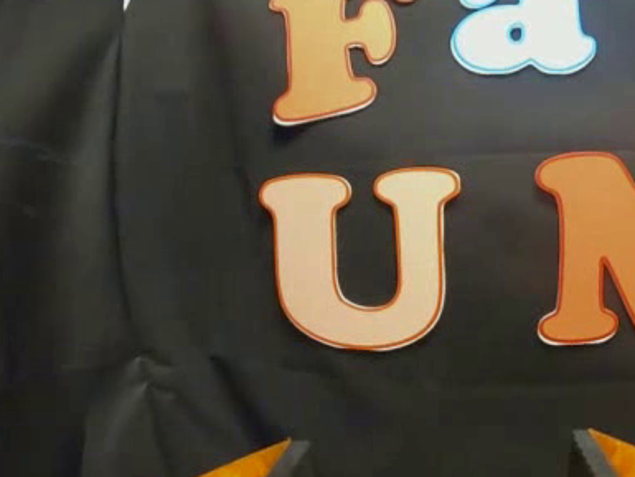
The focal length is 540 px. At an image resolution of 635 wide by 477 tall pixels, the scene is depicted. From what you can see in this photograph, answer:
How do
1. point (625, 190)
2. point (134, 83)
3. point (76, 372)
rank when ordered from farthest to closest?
point (134, 83) > point (76, 372) > point (625, 190)

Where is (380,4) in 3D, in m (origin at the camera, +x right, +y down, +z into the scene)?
(0.084, -0.415, 0.748)

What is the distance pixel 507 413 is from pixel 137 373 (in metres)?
0.615

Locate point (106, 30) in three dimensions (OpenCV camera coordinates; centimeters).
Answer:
(-41.7, -42.4, 86.6)

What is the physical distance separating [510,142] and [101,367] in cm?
74.3

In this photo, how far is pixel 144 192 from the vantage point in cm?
88.1

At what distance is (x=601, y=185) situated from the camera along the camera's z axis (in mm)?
604

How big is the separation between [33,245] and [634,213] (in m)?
0.838

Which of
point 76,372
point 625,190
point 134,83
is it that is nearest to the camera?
point 625,190

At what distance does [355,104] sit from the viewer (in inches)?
29.75

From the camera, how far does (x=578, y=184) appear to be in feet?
2.020

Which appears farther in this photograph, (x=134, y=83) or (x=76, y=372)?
(x=134, y=83)

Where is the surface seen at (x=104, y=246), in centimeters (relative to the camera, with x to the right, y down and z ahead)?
(-36.8, 2.0, 85.6)

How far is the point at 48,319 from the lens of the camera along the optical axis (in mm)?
711

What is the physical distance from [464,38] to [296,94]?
27.6 cm

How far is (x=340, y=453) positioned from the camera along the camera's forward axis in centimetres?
77.1

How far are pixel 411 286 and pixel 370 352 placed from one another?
0.424 ft

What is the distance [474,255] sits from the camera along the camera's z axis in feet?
2.227

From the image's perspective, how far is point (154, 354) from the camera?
2.914ft

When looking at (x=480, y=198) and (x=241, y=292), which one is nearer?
(x=480, y=198)

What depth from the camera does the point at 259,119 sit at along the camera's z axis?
82.2 cm

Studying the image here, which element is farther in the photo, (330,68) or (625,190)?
(330,68)

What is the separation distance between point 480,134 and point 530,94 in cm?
9.5
